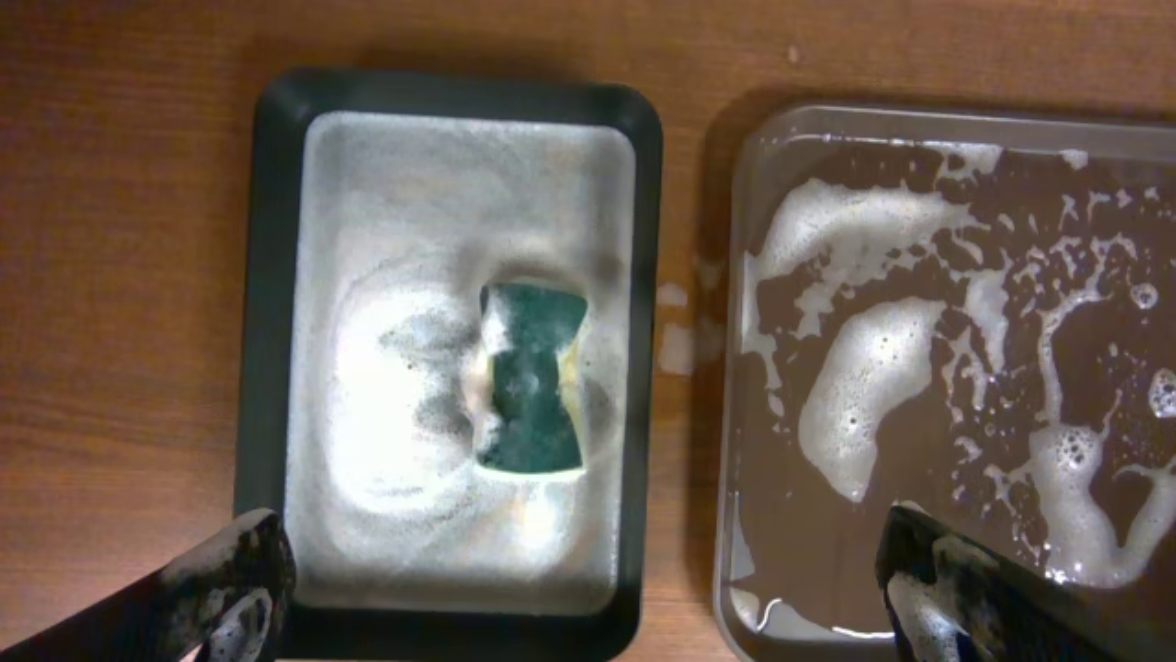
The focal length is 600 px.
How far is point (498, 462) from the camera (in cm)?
28.3
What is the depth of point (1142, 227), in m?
0.331
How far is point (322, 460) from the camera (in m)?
0.305
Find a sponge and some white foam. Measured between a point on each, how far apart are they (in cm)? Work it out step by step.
Sponge: at (533, 442), depth ≈ 28.0 cm
White foam: at (875, 370), depth ≈ 32.3 cm
Difference in the image plane ≈ 18.4 cm
Depth difference = 32.3 - 28.0 = 4.3 cm
Total distance = √(difference in the image plane² + depth difference²) = √(18.4² + 4.3²) = 18.9 cm
